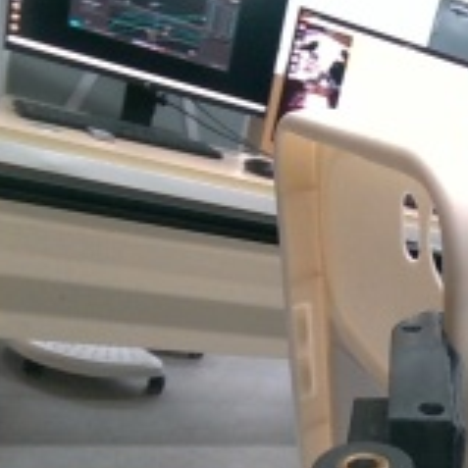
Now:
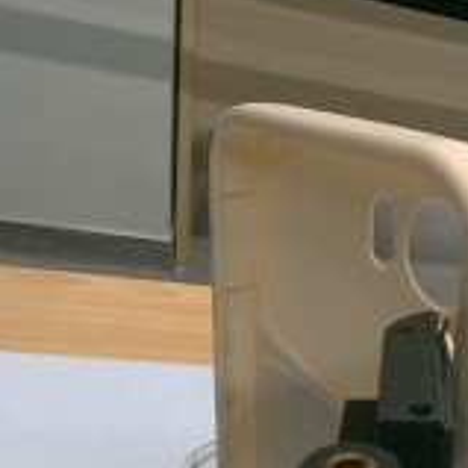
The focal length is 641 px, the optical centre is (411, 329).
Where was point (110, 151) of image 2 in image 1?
out of view
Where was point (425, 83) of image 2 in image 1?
[219, 285]
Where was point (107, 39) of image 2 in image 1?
out of view
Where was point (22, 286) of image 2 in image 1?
out of view
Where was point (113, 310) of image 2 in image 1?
out of view
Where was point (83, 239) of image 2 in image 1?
out of view
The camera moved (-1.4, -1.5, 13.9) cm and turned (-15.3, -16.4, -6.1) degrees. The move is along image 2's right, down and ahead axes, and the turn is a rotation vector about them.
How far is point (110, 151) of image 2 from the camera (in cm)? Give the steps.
In image 1: out of view, so can't triangulate
Depth ≈ 123.7 cm
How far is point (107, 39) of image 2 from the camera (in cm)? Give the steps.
In image 1: out of view, so can't triangulate
Depth ≈ 111.6 cm
